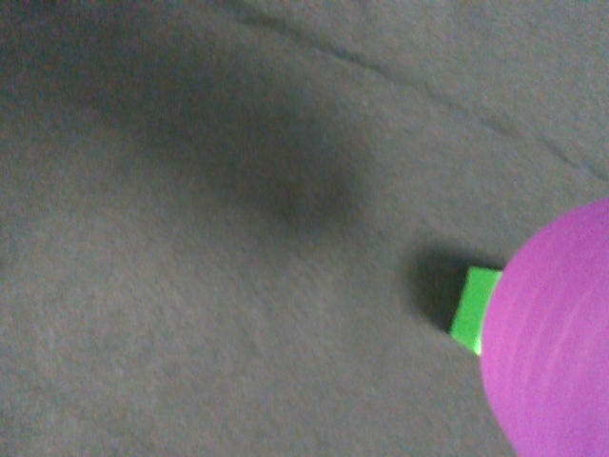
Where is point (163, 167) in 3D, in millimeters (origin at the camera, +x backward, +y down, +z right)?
(-249, -27, -61)

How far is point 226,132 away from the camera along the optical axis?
0.815ft

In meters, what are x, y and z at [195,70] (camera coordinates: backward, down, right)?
(-0.249, -0.068, -0.047)

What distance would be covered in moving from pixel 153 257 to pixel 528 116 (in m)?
0.169

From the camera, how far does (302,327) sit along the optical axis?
0.248 m

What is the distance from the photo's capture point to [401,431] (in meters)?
0.247

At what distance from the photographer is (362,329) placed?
0.247m

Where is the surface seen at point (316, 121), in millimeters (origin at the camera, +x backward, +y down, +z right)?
(-247, -46, 5)

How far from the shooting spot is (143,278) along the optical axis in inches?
9.82

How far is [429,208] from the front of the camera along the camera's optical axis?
24.6 cm

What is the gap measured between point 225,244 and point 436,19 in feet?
0.429

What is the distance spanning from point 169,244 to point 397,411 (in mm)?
120

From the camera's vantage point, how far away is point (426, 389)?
0.246m

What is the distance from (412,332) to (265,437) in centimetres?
7.7

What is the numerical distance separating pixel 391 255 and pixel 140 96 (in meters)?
0.127

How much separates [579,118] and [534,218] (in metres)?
0.045

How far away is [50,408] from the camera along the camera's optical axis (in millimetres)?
251

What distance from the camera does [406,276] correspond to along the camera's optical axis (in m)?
0.246
